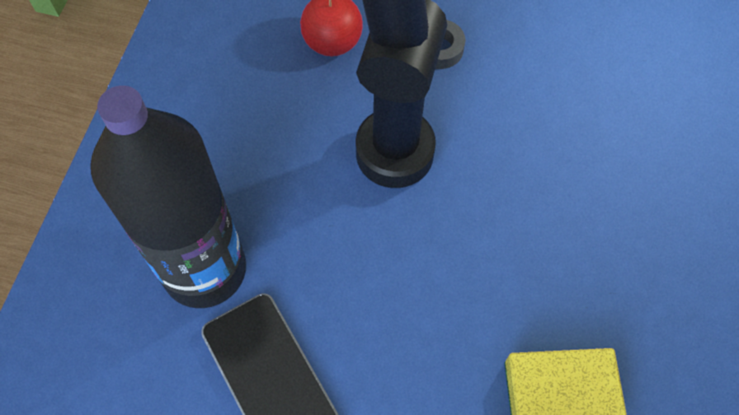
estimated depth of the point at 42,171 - 68 inches
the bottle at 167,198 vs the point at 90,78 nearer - the bottle at 167,198
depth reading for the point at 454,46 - 36 inches
